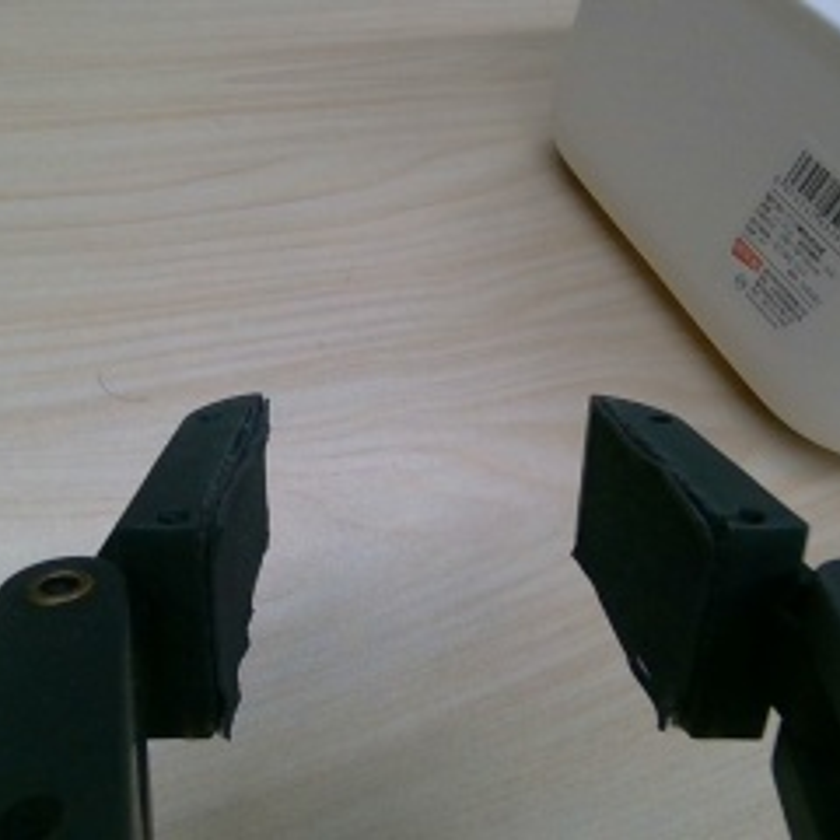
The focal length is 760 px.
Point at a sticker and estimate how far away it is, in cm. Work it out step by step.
Location: (803, 236)
Endpoints: (756, 207), (839, 281)
Size in the image = √((839 − 756)² + (281 − 207)²) = 111 px
Actual size ≈ 2.6 cm
Distance = focal length × actual size ÷ size in the image = 760 × 2.6 ÷ 111 = 17.8 cm
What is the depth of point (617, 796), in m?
0.139
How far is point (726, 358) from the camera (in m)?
0.203
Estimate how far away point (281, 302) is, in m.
0.204
